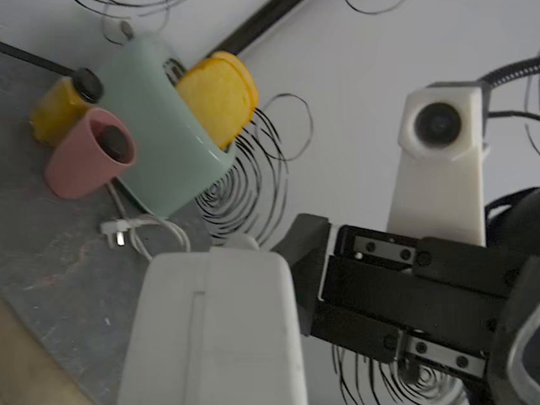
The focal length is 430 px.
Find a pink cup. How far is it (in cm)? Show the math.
Pixel: (82, 167)
Edges: (55, 193), (123, 124)
Span in the image = sqrt((123 - 55)^2 + (193 - 124)^2) = 97 px
Actual span: about 12.1 cm
Distance = focal length * actual span / span in the image = 430 * 12.1 / 97 = 53.6 cm
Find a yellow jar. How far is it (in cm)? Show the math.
Pixel: (74, 96)
Edges: (35, 137), (94, 74)
Span in the image = sqrt((94 - 35)^2 + (137 - 74)^2) = 86 px
Actual span: about 11.3 cm
Distance = focal length * actual span / span in the image = 430 * 11.3 / 86 = 56.5 cm
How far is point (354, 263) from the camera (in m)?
0.258
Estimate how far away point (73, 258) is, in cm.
53.2
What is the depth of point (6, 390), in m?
0.188
